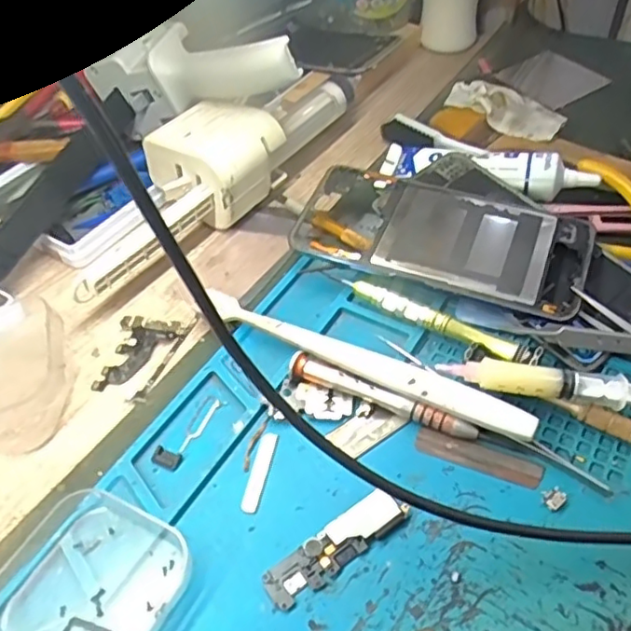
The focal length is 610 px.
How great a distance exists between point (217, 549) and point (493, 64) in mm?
451

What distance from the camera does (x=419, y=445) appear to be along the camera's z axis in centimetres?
27.8

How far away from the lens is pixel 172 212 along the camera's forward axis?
1.232ft

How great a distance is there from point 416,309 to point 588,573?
145 mm

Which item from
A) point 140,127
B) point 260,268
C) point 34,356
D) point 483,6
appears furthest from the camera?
point 483,6

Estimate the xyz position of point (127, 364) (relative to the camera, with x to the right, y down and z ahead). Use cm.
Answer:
(-9.8, 2.6, 32.7)

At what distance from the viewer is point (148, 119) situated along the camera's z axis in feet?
1.413

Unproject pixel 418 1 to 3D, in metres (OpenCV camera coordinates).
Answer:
(0.086, -0.259, 0.521)

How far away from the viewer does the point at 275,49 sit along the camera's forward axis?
361mm

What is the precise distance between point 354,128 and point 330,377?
0.798 ft

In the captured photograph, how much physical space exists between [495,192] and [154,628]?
28.9 centimetres

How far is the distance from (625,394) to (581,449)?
3.2 cm

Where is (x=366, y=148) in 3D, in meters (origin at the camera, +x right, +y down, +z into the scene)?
(0.037, -0.119, 0.447)

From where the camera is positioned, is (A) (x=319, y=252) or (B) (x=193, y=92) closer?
(A) (x=319, y=252)

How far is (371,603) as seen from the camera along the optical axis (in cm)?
23.3

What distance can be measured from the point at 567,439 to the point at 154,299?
9.25 inches

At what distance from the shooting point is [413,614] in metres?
0.229

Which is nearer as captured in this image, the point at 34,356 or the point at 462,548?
the point at 462,548

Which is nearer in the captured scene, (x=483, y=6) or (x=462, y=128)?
(x=462, y=128)

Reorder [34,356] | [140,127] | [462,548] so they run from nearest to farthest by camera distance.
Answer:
[462,548] → [34,356] → [140,127]

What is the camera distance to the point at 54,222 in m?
0.414

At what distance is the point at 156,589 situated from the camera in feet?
0.784

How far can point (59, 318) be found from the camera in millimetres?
347
